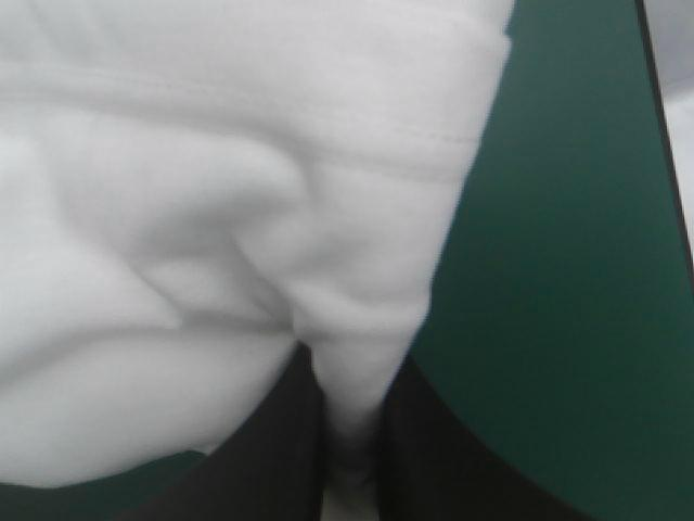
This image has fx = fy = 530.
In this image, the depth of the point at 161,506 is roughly 6.0 cm.
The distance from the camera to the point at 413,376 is 9.9 cm.
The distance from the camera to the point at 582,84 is 15.9 cm.
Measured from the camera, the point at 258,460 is 7.2 cm away.
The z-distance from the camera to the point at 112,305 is 11.4 cm.
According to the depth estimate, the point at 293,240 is 9.9 cm from the camera.
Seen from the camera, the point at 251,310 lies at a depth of 11.5 cm.
